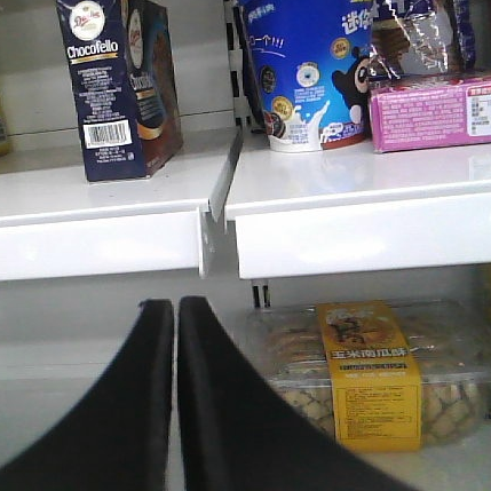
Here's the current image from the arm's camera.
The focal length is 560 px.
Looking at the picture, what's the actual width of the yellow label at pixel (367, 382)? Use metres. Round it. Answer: About 0.07 metres.
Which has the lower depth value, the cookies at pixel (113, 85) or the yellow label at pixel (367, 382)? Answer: The cookies.
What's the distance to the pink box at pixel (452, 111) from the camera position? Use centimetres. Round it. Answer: About 32 centimetres.
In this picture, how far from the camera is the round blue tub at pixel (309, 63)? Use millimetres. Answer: About 362 millimetres.
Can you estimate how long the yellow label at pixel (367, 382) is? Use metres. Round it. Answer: About 0.15 metres.
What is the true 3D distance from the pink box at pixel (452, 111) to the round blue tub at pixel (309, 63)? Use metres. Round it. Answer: About 0.09 metres.
